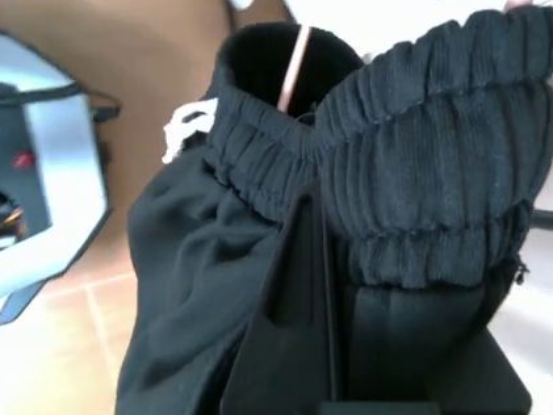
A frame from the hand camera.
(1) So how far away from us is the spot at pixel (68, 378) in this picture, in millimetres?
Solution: 1131 millimetres
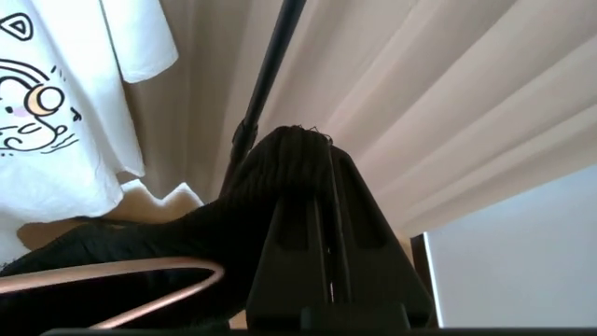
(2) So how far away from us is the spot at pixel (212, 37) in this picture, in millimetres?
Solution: 552 millimetres
